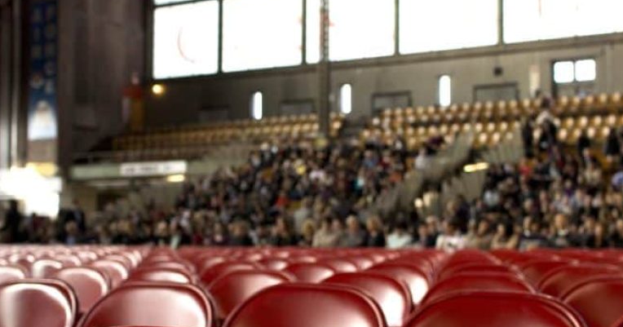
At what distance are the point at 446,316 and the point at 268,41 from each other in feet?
103

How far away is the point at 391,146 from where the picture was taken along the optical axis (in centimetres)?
2296

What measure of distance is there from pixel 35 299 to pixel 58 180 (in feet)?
94.3

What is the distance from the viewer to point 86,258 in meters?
9.14

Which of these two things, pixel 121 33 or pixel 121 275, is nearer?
pixel 121 275

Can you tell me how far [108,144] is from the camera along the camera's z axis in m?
34.2

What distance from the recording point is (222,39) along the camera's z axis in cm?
3444

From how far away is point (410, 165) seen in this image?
875 inches

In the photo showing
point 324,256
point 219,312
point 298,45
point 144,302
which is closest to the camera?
point 144,302

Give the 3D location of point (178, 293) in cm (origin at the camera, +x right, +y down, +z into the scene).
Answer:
(-57, 55, 372)

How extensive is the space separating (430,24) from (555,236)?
1672 centimetres

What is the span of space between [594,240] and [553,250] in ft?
11.5

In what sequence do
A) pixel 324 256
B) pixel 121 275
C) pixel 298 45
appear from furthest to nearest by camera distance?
1. pixel 298 45
2. pixel 324 256
3. pixel 121 275

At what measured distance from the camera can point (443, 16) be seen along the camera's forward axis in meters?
30.1

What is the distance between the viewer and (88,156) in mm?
31852

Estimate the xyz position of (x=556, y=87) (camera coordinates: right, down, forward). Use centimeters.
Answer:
(785, -243, 2772)

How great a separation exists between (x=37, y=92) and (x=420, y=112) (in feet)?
48.4

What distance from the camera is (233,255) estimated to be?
949 cm

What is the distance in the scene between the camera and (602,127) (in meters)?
23.0

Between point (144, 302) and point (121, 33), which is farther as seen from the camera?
point (121, 33)

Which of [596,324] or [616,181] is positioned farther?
[616,181]

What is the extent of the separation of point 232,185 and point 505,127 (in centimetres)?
786

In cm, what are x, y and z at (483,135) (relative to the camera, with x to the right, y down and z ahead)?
(474, -76, 2379)
